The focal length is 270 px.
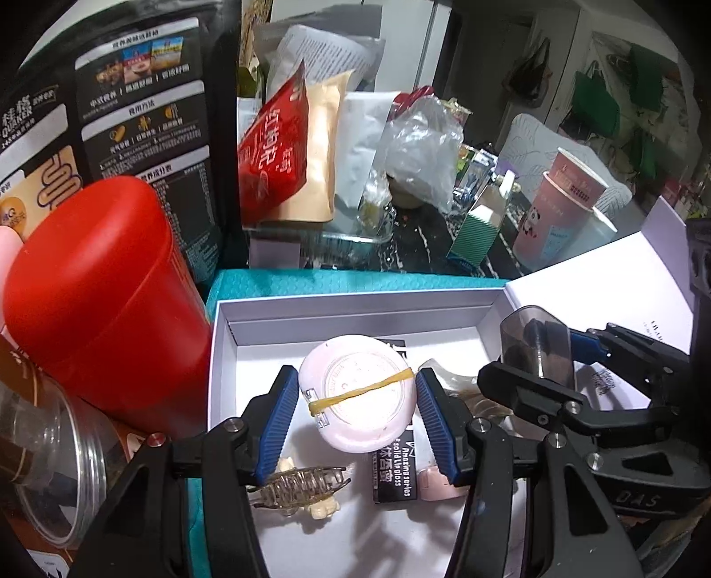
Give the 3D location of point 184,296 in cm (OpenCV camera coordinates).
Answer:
(-8.2, -0.2, 11.4)

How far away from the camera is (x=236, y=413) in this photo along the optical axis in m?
0.166

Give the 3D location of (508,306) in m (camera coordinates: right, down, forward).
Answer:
(0.128, 0.005, 0.200)

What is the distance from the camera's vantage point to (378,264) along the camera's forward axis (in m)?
0.296

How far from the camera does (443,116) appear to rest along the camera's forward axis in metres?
0.261

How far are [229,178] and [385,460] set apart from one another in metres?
0.227

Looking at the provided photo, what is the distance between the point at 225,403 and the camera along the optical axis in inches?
5.73

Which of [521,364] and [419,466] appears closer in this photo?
[521,364]

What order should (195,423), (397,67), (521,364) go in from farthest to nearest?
(397,67) > (195,423) > (521,364)

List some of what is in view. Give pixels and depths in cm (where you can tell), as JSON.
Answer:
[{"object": "red canister", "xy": [102, 303]}, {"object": "round pink compact", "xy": [358, 391], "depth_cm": 11.3}, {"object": "open white box", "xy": [356, 311], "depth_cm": 19.1}, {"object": "teal mat", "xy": [347, 280], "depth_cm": 24.9}, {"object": "black lip gloss carton", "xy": [393, 471], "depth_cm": 14.3}]

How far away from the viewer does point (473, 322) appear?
0.235 m

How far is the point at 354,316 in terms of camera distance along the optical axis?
0.194 metres

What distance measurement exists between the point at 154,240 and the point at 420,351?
20.2 centimetres

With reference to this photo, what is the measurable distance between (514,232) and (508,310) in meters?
0.285

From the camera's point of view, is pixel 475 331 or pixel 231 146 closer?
pixel 231 146

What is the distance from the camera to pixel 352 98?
0.217 m

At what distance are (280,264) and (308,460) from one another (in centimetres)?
17.5

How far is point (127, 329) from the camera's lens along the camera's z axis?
77mm
